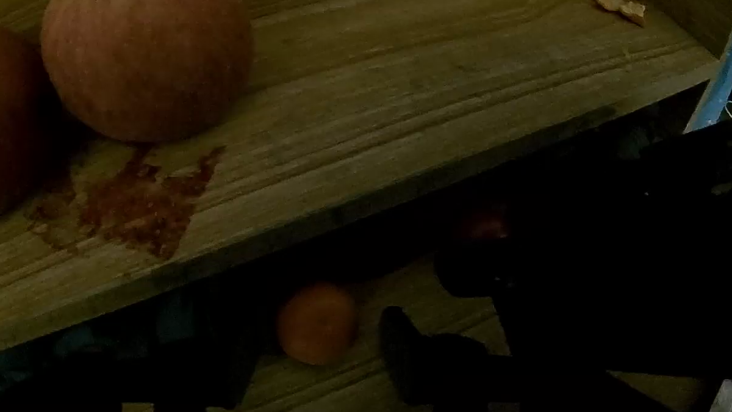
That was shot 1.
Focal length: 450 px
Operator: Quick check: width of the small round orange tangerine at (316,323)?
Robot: around 2.9 cm
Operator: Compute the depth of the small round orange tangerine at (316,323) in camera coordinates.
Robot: around 14.8 cm
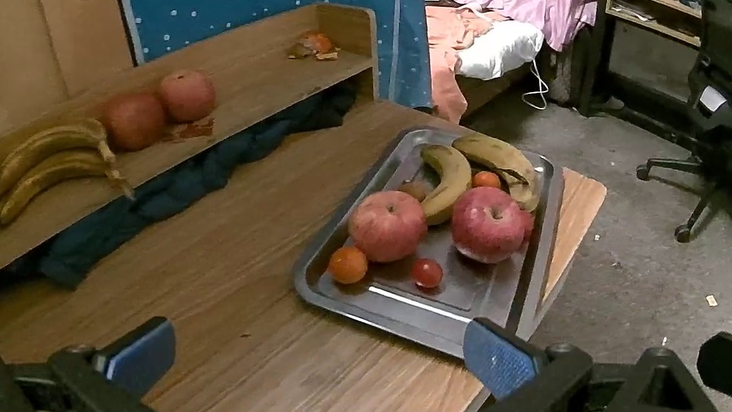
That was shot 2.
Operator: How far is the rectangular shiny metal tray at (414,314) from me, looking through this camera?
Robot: around 36.2 cm
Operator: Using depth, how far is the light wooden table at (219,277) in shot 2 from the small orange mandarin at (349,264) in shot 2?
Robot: around 12.4 cm
